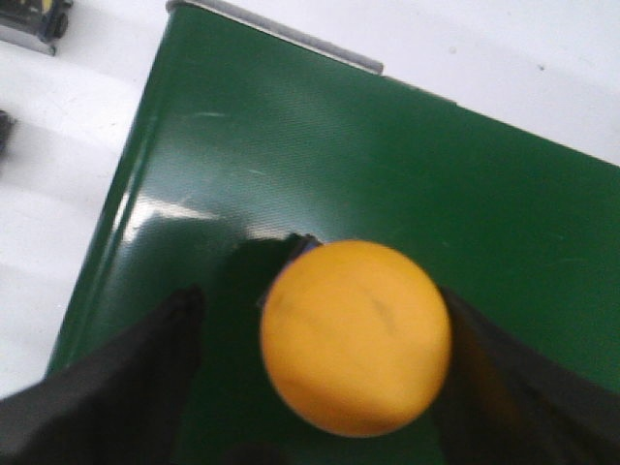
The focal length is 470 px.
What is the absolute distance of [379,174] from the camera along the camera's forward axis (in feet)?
0.577

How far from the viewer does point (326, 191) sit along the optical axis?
0.172m

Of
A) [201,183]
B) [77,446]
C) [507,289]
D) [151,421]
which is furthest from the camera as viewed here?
[507,289]

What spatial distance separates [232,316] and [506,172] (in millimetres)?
117

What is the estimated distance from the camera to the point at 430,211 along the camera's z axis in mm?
179

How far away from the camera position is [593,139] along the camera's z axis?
0.912ft

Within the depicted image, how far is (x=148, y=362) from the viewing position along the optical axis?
9.2 centimetres

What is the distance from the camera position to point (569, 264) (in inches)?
7.44

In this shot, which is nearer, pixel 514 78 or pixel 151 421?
pixel 151 421

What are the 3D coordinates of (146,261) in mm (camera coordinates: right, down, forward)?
(-54, 17, 158)

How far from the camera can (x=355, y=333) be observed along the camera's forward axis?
98 mm

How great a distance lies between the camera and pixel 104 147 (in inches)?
8.80

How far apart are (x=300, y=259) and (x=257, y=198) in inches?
2.32

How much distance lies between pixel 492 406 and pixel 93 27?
0.229 meters

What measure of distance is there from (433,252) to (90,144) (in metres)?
0.161

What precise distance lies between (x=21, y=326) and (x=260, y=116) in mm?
145

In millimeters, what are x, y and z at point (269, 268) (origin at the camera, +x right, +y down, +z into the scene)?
(-14, 20, 166)

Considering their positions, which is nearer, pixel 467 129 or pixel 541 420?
pixel 541 420

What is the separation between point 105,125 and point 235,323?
0.402ft

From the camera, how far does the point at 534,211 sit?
0.187 metres

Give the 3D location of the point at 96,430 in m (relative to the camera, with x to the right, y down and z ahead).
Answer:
(-0.033, 0.034, 0.074)

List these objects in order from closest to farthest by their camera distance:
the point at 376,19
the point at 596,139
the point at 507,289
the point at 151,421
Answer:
the point at 151,421, the point at 507,289, the point at 376,19, the point at 596,139
